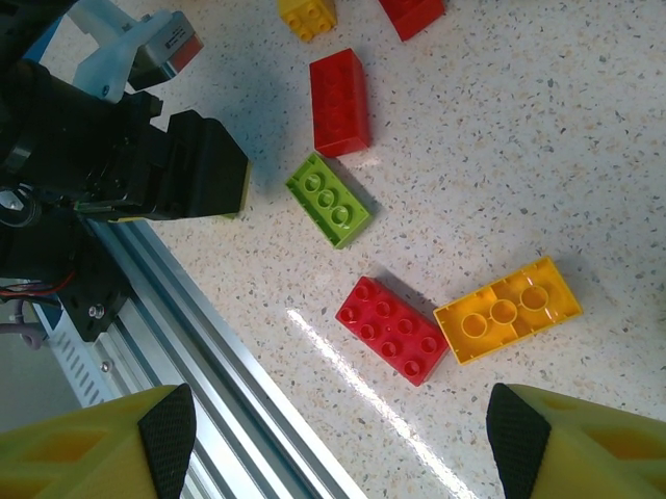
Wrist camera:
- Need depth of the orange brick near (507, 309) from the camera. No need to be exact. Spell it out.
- twenty centimetres
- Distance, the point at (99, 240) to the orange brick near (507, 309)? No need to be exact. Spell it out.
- thirty-seven centimetres
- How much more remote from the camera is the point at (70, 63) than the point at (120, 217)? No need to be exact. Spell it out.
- twenty-four centimetres
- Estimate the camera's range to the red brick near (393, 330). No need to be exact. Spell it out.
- twenty-three centimetres
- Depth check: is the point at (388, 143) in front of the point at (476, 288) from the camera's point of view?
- no
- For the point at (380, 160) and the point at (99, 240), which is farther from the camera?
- the point at (99, 240)
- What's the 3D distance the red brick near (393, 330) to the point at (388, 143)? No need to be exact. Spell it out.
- twelve centimetres
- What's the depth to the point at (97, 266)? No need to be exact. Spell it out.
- thirty-eight centimetres
